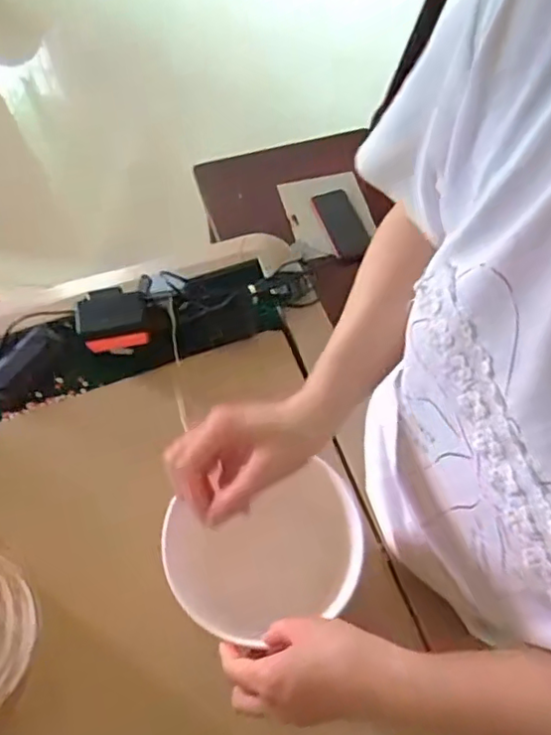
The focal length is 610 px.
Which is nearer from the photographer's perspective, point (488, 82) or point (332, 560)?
point (488, 82)

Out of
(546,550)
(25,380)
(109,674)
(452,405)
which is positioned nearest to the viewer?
(546,550)

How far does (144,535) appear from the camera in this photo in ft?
2.205

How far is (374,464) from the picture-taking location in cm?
60.3

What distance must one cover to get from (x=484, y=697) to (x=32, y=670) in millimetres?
425

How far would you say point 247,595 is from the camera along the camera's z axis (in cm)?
51.9

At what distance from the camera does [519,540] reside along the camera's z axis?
1.133 ft

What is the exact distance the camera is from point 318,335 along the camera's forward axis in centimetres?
73.6

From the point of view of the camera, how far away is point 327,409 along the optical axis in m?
0.451

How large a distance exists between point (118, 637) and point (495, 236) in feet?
1.804

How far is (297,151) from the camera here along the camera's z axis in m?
1.249

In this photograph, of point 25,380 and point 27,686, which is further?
point 25,380

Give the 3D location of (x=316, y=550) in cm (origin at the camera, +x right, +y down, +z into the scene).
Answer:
(3.6, 16.3, 54.4)

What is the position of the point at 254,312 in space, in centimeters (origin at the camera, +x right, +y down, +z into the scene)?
(-2.5, -6.7, 74.1)

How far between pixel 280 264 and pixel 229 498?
446 mm

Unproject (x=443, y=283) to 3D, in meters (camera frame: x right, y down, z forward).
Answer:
(0.101, -0.050, 0.366)

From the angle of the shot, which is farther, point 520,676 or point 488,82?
point 520,676

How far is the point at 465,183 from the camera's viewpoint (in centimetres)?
34.2

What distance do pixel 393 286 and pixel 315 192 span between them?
31.75 inches

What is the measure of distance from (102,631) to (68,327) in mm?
345

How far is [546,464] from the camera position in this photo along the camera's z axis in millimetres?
321

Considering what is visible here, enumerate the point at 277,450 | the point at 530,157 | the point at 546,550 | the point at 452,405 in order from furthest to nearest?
the point at 277,450, the point at 452,405, the point at 546,550, the point at 530,157

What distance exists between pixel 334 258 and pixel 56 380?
653 millimetres
